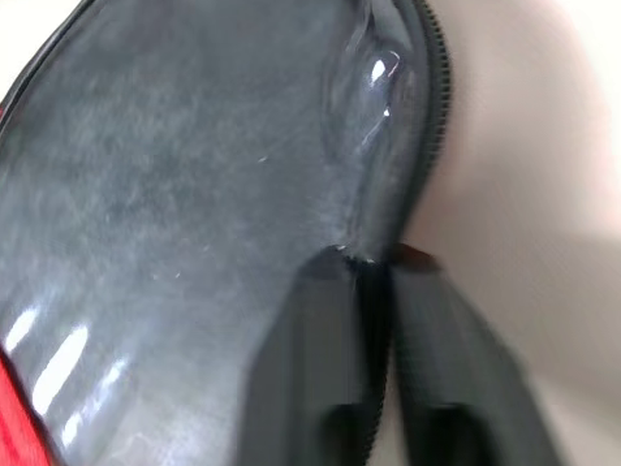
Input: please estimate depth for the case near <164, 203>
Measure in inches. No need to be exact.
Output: 5 inches
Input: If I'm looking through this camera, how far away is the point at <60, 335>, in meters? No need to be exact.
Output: 0.13 meters
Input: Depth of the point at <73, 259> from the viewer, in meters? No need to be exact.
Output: 0.14 meters
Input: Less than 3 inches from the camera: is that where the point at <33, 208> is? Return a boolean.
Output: false
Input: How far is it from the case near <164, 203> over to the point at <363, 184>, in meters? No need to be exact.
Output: 0.06 meters
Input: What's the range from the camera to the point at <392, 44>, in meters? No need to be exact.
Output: 0.09 meters
